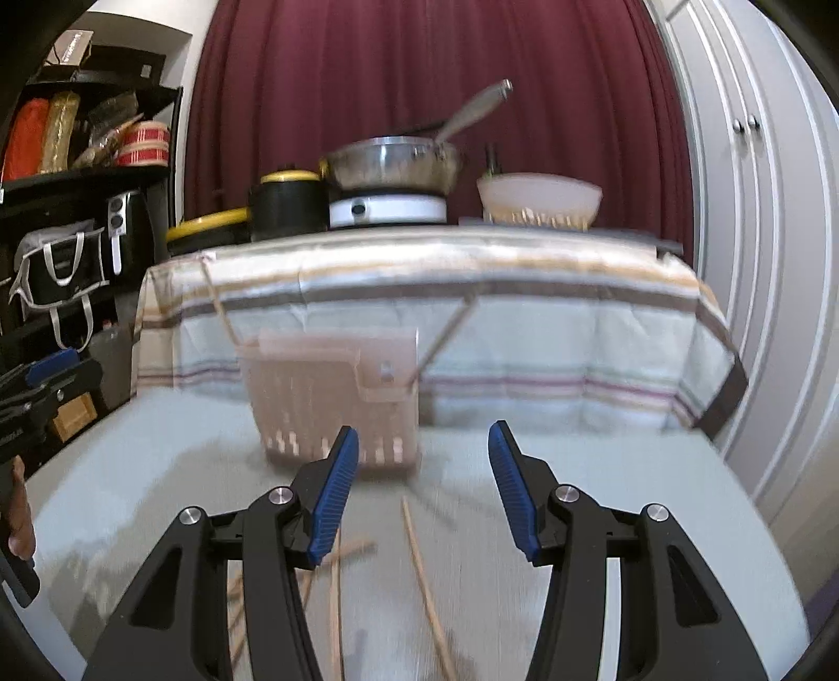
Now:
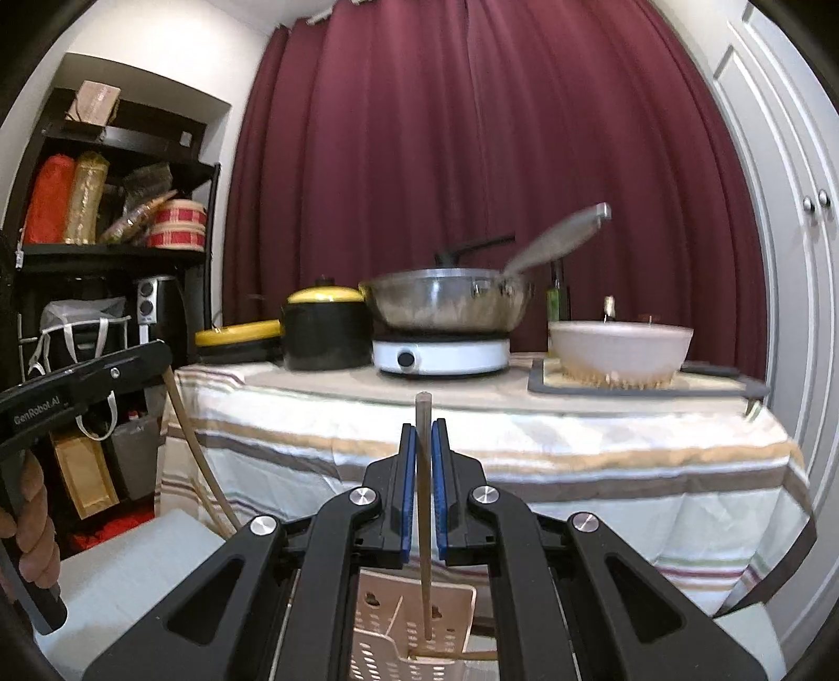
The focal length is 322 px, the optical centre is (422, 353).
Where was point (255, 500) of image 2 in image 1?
[227, 358]
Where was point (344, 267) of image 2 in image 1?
[300, 163]
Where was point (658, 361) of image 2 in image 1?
[571, 204]
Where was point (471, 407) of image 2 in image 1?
[412, 236]
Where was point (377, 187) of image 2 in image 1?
[332, 93]
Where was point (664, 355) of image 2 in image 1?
[576, 201]
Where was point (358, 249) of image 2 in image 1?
[314, 147]
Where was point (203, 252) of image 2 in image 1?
[167, 166]
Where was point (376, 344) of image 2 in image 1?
[332, 207]
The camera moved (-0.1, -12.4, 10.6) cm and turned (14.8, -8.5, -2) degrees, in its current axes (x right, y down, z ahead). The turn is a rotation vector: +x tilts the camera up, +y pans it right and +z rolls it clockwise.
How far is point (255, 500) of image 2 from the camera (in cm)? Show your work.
Same point in image 1: (227, 358)
Lens distortion: too large to triangulate
Estimated depth ≈ 49.7 cm
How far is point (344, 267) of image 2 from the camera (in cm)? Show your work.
Same point in image 1: (300, 163)
Lens distortion: too large to triangulate
Estimated depth ≈ 97.7 cm
